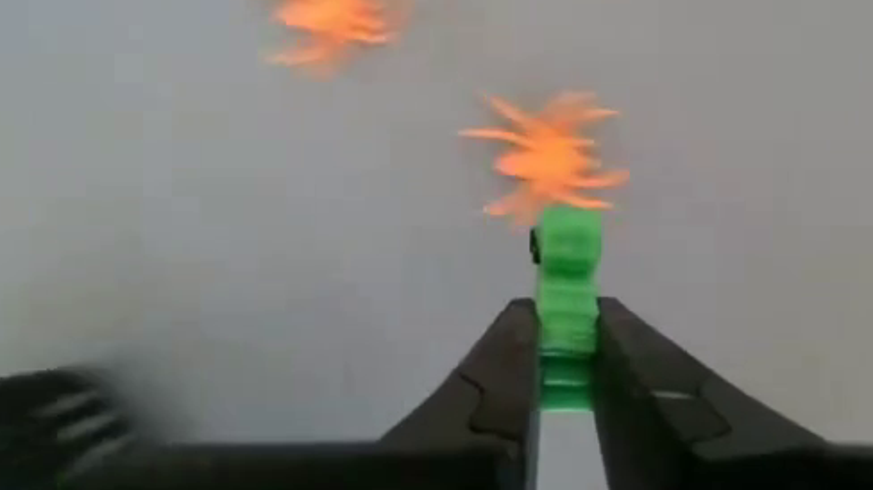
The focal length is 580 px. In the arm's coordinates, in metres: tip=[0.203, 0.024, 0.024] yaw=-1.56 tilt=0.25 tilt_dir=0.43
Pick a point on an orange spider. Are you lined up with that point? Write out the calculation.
Orange spider: at (330, 8)
Spot straight below the gripper: (572, 326)
Gap right in the picture ≈ -0.059 m
Gap up in the picture ≈ 0.067 m
Picture right, in the arm's axes = (cos(yaw), sin(yaw)) = (cos(-1.56), sin(-1.56)) = (0.011, -1.000)
Picture up, in the arm's axes = (-sin(yaw), cos(yaw)) = (1.000, 0.011)
Move = gap right × picture right + gap up × picture up = -0.059 × (0.011, -1.000) + 0.067 × (1.000, 0.011) = (0.066, 0.060) m
Goal = tip + move = (0.203, 0.024) + (0.066, 0.060) = (0.269, 0.084) m
Length of the move = √(0.066² + 0.060²) = 0.089 m
Lined up (within 0.02 m)? 0.089 ≥ 0.02, so no
